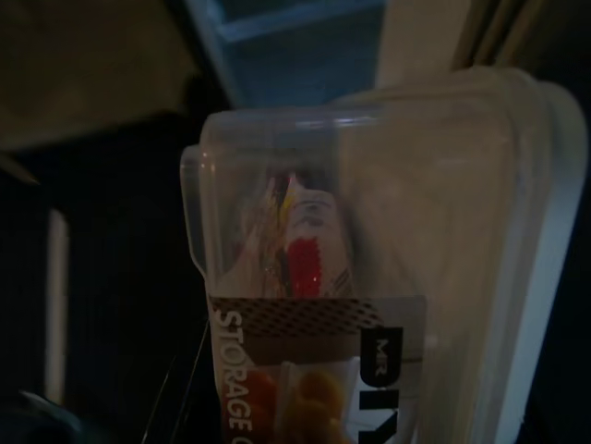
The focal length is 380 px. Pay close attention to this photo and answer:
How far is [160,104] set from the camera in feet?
2.80

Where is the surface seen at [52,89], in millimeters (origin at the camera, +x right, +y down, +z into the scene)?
(-600, -315, 910)

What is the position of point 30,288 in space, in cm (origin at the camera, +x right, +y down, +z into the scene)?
(-57.0, 15.2, 79.2)

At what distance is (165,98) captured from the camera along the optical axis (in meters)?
0.85

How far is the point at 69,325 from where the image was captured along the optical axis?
748 millimetres

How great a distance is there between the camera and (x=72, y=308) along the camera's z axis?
758 mm

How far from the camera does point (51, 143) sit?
860mm

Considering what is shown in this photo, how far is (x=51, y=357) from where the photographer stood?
0.73 meters

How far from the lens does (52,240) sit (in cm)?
81.7

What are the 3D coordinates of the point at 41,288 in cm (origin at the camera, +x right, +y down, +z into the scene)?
(-54.2, 15.1, 78.7)

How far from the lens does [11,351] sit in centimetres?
75.8

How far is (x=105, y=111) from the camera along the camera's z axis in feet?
2.84
